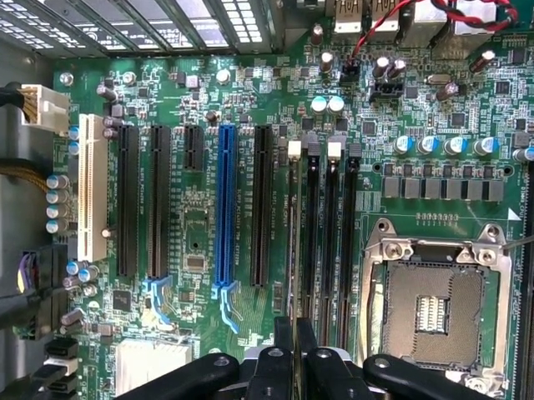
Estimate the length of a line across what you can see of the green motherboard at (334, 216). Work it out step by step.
Real size ≈ 21.6 cm
Opposite edges: (137, 217), (523, 216)
Size in pixels = sqrt((523 - 137)^2 + (217 - 216)^2) = 386 px
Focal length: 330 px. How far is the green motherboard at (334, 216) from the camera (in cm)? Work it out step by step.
Distance from the camera = focal length * real size / size in pixels = 330 * 21.6 / 386 = 18.5 cm
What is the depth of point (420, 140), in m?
0.173
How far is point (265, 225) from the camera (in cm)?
18.3
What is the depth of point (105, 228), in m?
0.199
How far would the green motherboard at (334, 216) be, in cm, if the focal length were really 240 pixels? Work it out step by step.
Distance from the camera = focal length * real size / size in pixels = 240 * 21.6 / 386 = 13.4 cm
